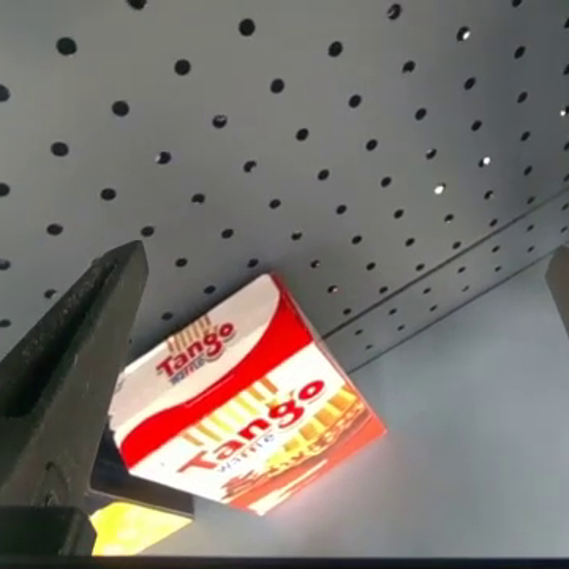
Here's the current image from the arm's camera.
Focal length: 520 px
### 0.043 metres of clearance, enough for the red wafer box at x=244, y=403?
no

